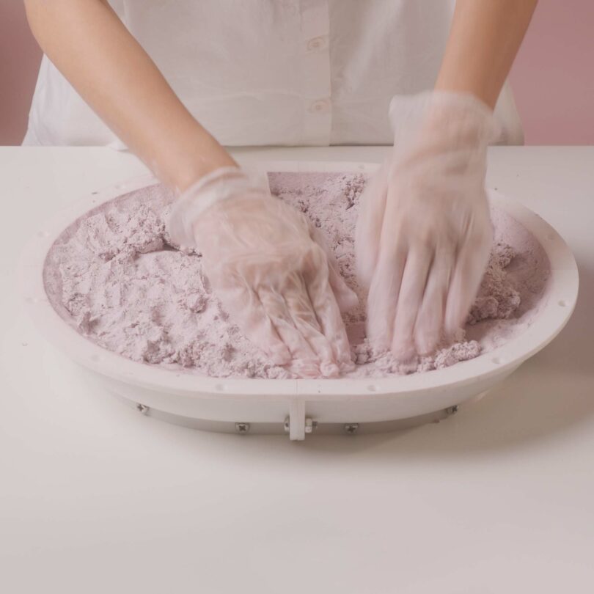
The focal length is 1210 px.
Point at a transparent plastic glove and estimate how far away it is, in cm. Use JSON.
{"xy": [426, 222], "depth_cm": 91.8}
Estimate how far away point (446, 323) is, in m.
0.91
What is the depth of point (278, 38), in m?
1.12
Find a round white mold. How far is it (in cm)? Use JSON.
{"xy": [301, 394], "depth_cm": 81.8}
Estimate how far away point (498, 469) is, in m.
0.86
